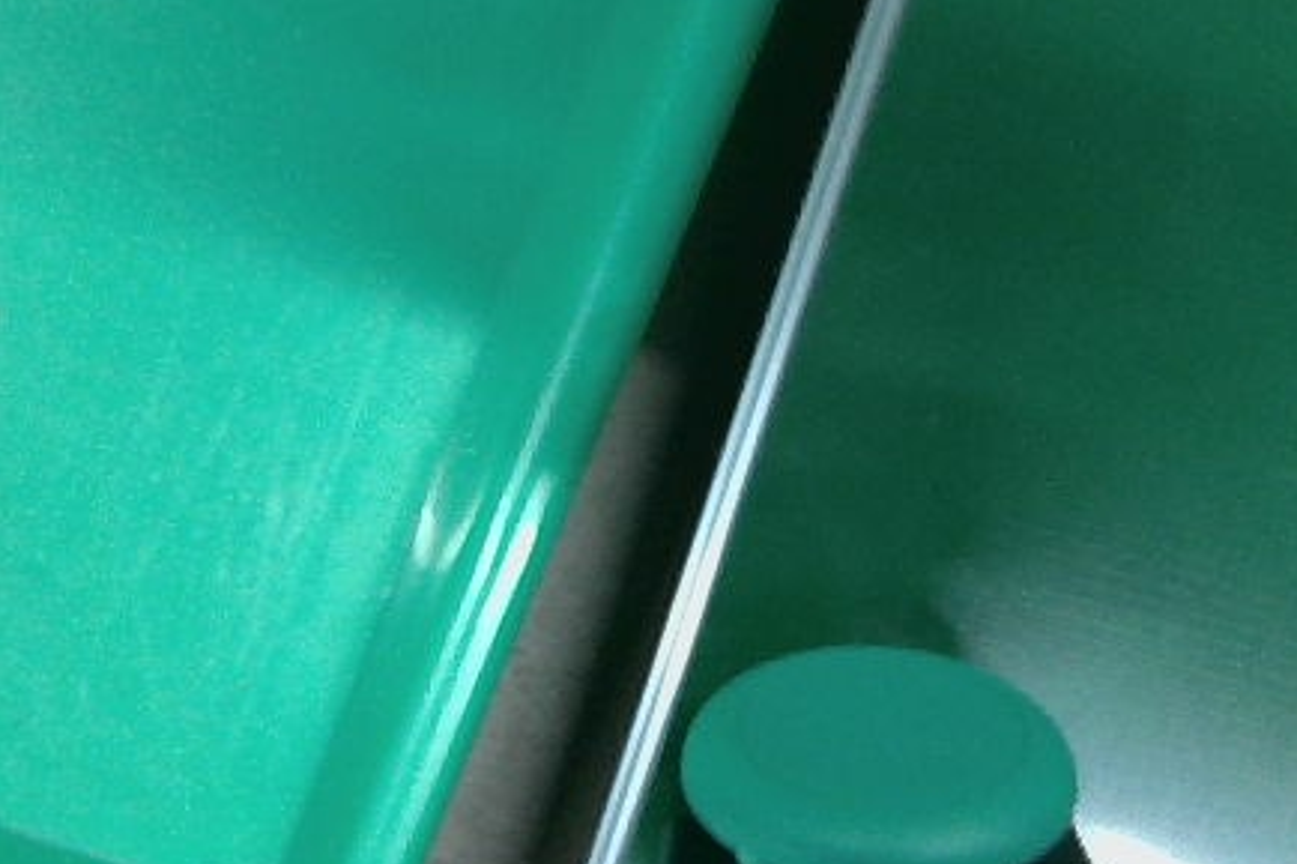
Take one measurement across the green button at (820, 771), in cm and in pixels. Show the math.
Physical size ≈ 4.0 cm
Edge pixels: (682, 771), (1074, 771)
Size in the image = 1074 - 682 = 392 px
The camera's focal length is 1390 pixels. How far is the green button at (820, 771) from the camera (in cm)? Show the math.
Depth = focal length · physical size / size in the image = 1390 · 4.0 / 392 = 14.2 cm
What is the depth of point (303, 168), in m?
0.21
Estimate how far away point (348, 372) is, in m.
0.22
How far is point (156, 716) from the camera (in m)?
0.23
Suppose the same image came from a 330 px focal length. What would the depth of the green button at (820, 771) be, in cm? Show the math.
Depth = focal length · physical size / size in the image = 330 · 4.0 / 392 = 3.4 cm
